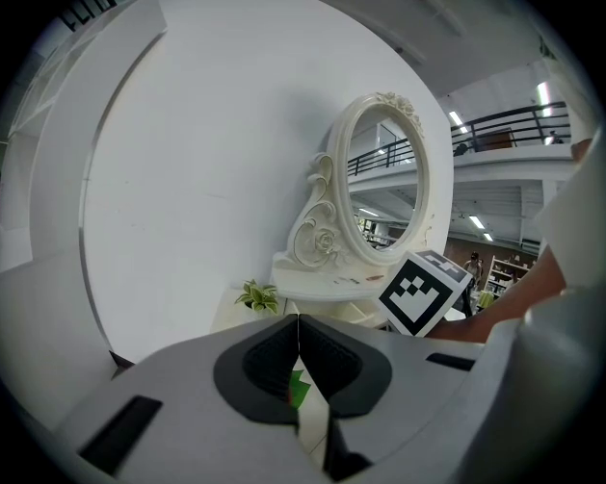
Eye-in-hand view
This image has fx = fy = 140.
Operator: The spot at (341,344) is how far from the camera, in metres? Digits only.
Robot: 0.062
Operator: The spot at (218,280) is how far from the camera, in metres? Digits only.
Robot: 0.413
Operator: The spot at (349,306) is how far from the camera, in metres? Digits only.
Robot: 0.336
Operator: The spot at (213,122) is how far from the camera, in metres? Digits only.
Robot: 0.321
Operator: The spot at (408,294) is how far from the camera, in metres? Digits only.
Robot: 0.114
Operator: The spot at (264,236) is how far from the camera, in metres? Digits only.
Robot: 0.432
